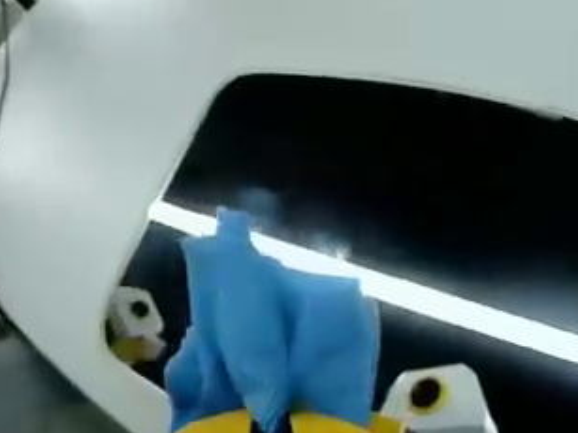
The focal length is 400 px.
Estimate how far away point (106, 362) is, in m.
0.17
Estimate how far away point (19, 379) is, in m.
0.18
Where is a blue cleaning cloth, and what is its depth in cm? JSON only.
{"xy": [279, 339], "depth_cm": 11.5}
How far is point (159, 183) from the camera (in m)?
0.20
